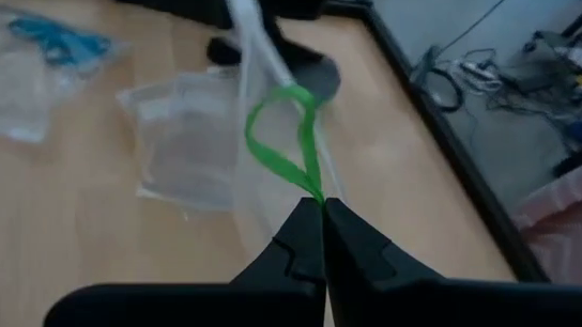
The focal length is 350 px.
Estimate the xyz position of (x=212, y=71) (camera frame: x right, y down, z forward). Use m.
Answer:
(-0.088, -0.104, 0.385)

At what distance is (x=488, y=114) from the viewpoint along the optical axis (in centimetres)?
183.2

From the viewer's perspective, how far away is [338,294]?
8.2cm

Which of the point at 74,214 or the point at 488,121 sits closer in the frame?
the point at 74,214

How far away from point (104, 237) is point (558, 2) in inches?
165.14

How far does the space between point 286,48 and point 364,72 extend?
152 millimetres

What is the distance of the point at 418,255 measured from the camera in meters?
0.335

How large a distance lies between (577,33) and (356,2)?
2743 mm

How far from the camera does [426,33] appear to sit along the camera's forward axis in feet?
7.132

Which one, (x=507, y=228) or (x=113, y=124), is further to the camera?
(x=507, y=228)

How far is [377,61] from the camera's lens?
1.648 ft

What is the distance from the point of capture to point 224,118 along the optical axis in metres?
0.356

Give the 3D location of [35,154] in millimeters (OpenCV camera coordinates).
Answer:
(-208, -7, 276)

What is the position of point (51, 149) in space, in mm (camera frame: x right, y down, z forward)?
(-199, -12, 283)

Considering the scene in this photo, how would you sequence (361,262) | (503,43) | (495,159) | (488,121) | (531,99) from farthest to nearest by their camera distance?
(503,43) > (531,99) > (488,121) > (495,159) > (361,262)

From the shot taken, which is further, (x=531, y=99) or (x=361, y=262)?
(x=531, y=99)

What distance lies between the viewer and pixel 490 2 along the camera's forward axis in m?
2.770

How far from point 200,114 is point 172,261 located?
150 mm

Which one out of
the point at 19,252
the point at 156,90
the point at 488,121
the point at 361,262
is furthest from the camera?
the point at 488,121

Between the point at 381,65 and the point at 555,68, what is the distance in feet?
7.916

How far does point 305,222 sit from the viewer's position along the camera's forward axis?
0.281 feet

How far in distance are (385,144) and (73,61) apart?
0.343 m

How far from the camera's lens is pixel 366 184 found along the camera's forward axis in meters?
0.365
